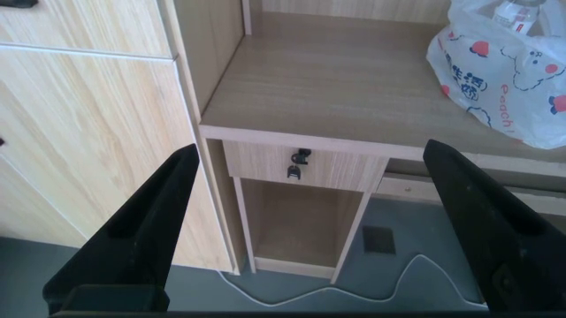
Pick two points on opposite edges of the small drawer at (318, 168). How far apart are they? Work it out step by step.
Actual size ≈ 26.3 cm
Edge pixels: (226, 159), (380, 175)
Size in pixels = √((380 - 226)² + (175 - 159)²) = 155 px
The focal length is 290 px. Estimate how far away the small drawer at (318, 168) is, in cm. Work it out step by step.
Depth = focal length × actual size / size in pixels = 290 × 26.3 / 155 = 49.2 cm
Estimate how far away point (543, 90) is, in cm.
35.7
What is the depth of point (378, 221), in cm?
102.9
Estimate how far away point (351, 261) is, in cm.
94.8
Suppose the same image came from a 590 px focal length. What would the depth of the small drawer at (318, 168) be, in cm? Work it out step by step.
Depth = focal length × actual size / size in pixels = 590 × 26.3 / 155 = 100.1 cm
